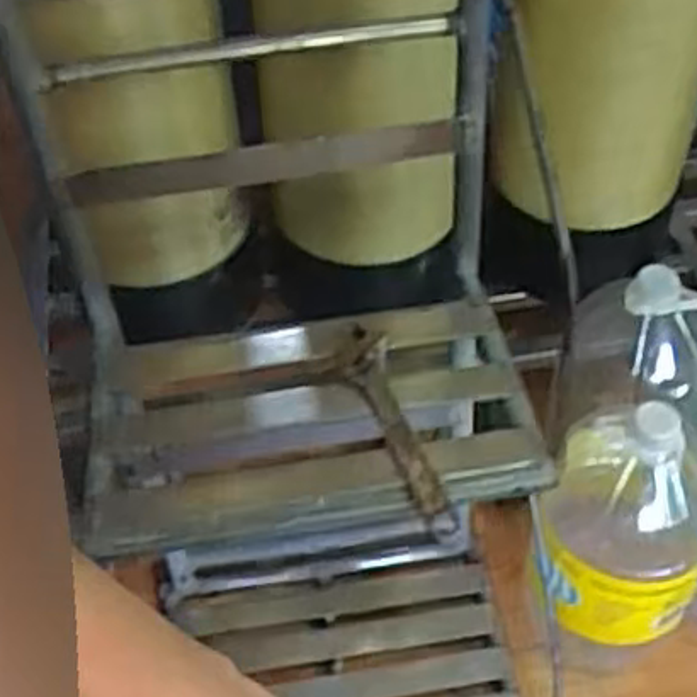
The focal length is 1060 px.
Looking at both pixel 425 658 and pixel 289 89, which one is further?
pixel 425 658

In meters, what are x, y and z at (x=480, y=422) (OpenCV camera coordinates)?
(0.118, 0.065, 0.956)

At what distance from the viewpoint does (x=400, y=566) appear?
1489 millimetres

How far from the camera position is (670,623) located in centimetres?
127.2

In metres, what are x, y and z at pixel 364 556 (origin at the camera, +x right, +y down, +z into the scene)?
(0.022, 0.284, 1.482)

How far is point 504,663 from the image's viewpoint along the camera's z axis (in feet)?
4.547

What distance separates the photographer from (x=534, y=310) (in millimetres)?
1607

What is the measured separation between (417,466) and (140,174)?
0.347 m

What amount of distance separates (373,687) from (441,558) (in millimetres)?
202

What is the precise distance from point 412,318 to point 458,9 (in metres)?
0.302

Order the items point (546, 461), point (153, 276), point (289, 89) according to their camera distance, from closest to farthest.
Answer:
point (546, 461)
point (289, 89)
point (153, 276)

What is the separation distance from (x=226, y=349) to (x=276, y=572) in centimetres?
54.0

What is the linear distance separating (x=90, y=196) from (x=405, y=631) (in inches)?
30.70

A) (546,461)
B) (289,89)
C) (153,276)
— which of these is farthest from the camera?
(153,276)

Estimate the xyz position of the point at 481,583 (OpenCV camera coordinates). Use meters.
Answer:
(0.179, 0.313, 1.451)

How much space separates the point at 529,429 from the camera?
36.52 inches

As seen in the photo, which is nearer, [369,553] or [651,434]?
[651,434]

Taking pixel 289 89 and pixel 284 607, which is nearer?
pixel 289 89

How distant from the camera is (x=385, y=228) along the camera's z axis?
1.311 m

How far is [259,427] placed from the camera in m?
0.957

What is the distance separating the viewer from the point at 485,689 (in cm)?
136.7

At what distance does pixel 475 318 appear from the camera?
1.002 m

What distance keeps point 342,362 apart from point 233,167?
20.4 cm
